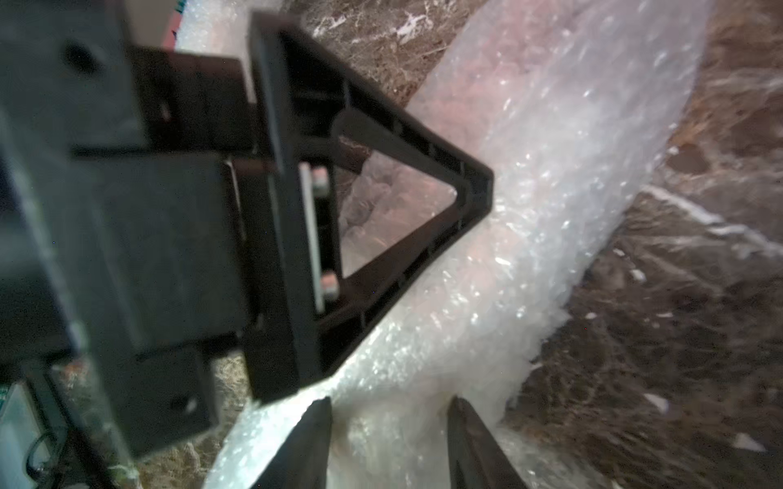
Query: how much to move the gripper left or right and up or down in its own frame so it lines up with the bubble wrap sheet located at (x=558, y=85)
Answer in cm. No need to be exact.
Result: Shift 6 cm right and 9 cm up.
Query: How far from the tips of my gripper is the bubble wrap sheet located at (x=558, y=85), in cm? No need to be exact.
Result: The gap is 12 cm.
